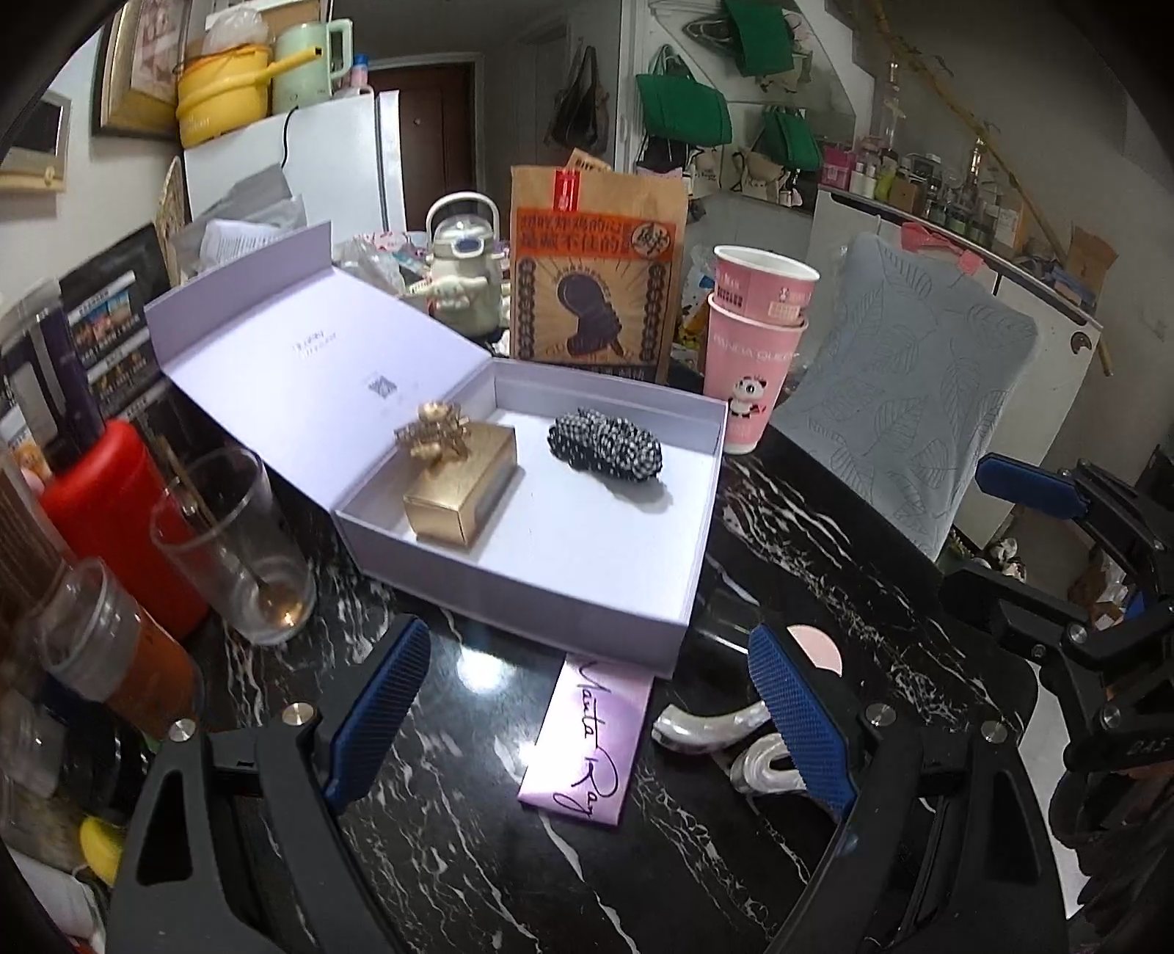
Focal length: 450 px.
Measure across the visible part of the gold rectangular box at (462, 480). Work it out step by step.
Physical size: about 5.2 cm
Endpoints: (436, 465), (497, 501)
Apparent size = sqrt((497 - 436)^2 + (501 - 465)^2) = 71 px
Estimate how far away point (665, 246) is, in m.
0.34
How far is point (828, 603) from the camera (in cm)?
28.2
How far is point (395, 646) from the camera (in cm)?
9.5
